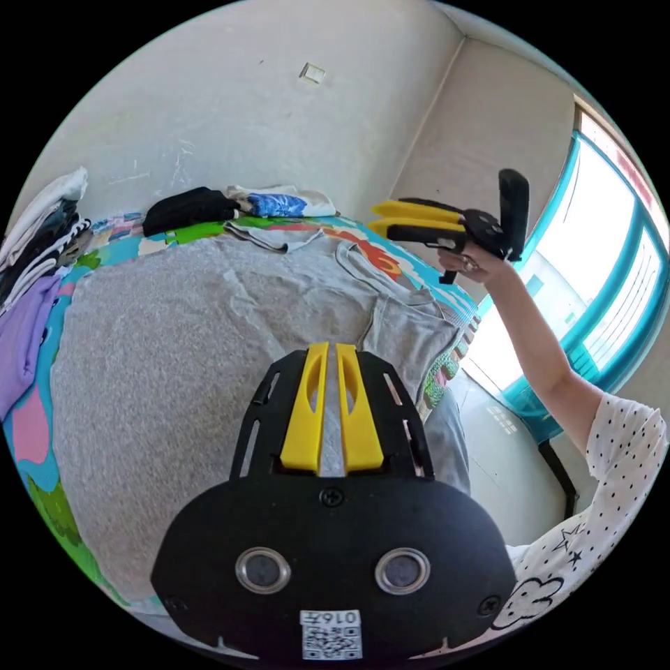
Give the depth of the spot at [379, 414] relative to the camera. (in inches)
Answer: ~3.0 inches
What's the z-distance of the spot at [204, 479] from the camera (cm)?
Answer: ~11.1 centimetres
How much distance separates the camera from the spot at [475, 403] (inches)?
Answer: ~52.1 inches
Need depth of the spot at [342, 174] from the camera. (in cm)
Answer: ~97.7 centimetres
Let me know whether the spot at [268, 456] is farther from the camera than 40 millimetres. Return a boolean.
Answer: true
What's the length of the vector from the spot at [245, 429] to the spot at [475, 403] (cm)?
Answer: ~177.5 centimetres
